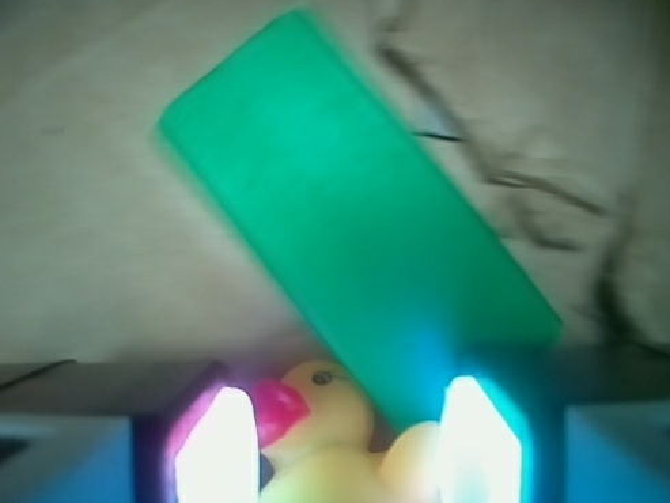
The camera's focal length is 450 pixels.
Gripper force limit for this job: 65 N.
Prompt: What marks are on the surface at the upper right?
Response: It has dark, irregular crack-like lines.

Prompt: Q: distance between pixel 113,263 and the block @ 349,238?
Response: 4.2 cm

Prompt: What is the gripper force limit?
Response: 65 N

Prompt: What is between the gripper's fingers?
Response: a yellow rubber duck

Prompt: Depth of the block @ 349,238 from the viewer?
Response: 6.2 cm

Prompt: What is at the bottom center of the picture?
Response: a yellow toy duck

